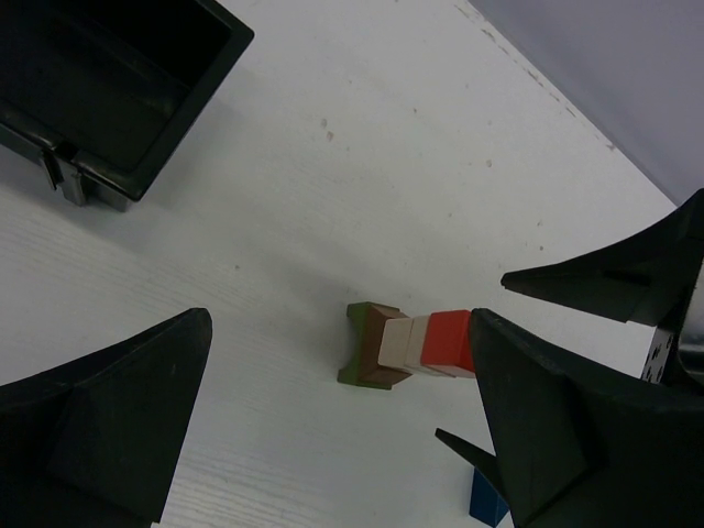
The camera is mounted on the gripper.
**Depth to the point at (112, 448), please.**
91 mm

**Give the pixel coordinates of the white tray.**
I can't answer that: there isn't a white tray in the photo.

